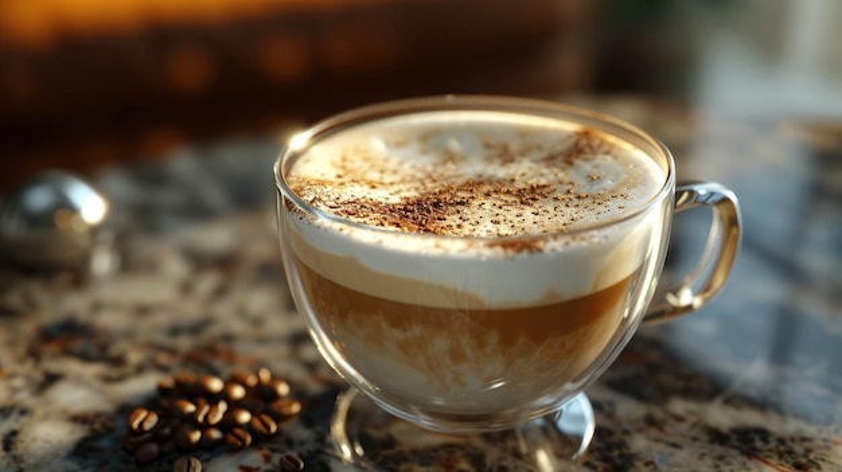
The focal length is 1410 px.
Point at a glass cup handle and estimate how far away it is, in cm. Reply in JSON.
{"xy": [709, 257], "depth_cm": 33.8}
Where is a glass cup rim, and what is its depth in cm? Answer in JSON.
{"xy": [466, 106], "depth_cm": 36.8}
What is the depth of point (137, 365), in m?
0.357
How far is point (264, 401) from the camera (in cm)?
34.0
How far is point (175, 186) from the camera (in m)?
0.460
